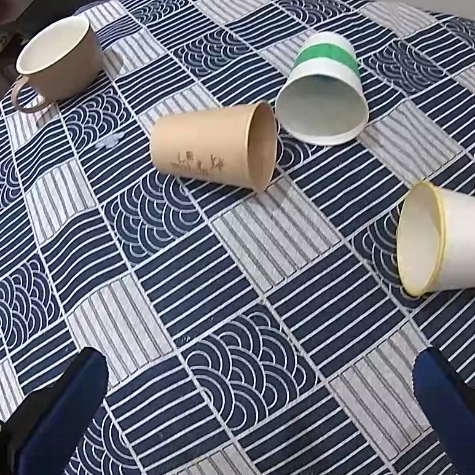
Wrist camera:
If a cord tied at the lens exactly reached the white cup located at x=455, y=240, would it be too short for the tan mug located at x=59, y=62?
Options: yes | no
yes
Using screen coordinates where y increases downward, is the dy needed to move a cursor from the tan mug to the brown paper cup located at x=223, y=145 positive or negative?
Options: negative | positive
positive
If the robot grabbed at the view's centre and missed the tan mug, which way should the next attempt move, right or left?
Options: left | right
left
Is it correct to say that the white cup located at x=455, y=240 sits nearer to the camera than the tan mug?
Options: no | yes
yes
If a cover slid in from the right edge of the image, would the brown paper cup located at x=223, y=145 be hidden before or after the tan mug?
Options: before | after
before
